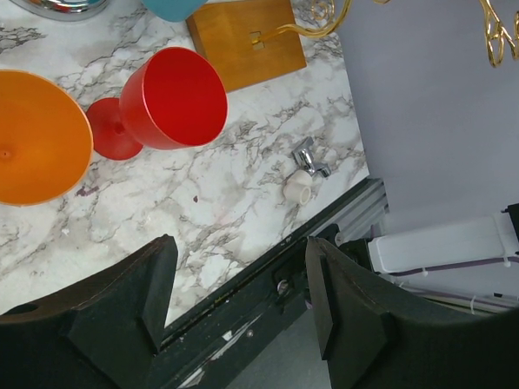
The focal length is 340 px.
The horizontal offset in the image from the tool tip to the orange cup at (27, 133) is 18.3 cm left.
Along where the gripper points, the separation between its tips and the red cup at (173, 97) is 20.8 cm.
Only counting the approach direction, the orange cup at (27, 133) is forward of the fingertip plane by 14.2 cm.
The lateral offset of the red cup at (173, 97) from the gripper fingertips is 7.3 cm left.
